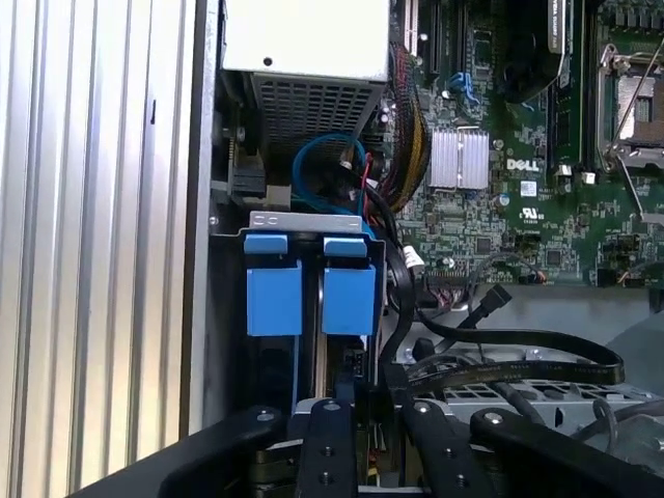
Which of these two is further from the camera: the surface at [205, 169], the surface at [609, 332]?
My answer is the surface at [609, 332].

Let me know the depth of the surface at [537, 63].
Roughly 249 mm from the viewpoint.

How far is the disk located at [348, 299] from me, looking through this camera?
That's 161 mm.

